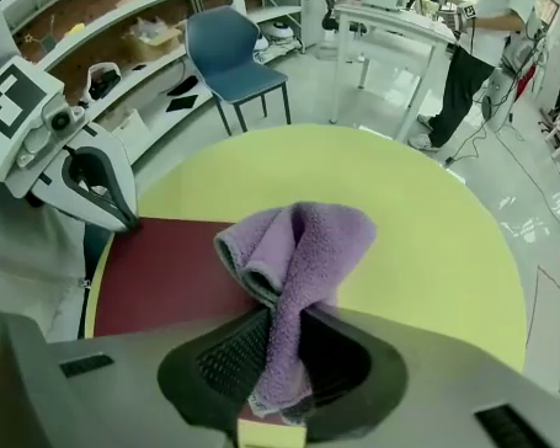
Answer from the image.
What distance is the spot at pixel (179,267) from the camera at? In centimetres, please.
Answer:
15.4 cm.
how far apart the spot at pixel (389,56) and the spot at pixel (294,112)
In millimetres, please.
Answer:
Best guess: 827 mm.
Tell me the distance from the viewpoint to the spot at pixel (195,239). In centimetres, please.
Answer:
That's 16.1 cm.
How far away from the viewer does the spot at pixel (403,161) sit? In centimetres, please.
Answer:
The depth is 23.0 cm.
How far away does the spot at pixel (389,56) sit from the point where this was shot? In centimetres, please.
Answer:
Depth: 70.1 cm.
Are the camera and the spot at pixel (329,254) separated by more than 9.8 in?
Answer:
no
